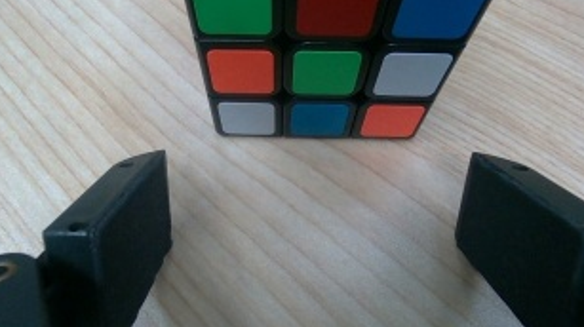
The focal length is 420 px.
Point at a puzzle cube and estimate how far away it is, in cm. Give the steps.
Pixel: (337, 31)
Endpoints: (194, 36), (468, 36)
Size in the image = 468 - 194 = 274 px
Actual size ≈ 4.9 cm
Distance from the camera = focal length · actual size / size in the image = 420 · 4.9 / 274 = 7.5 cm
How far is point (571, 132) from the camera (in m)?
0.117
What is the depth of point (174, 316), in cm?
9.4
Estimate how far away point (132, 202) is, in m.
0.072
